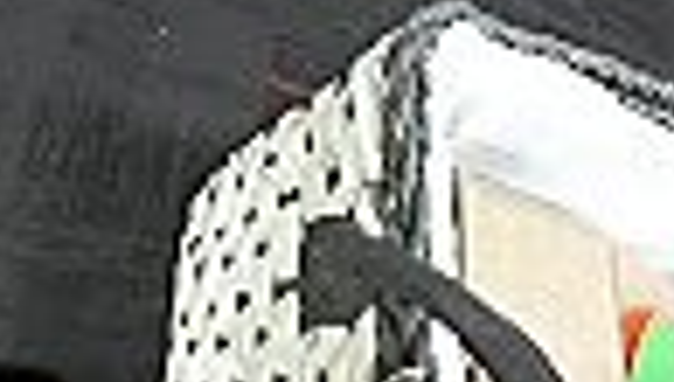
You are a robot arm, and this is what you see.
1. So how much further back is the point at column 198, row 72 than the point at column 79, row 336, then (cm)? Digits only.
11.4
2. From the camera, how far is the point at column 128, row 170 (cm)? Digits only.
80.3
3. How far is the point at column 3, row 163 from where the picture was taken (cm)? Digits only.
74.4
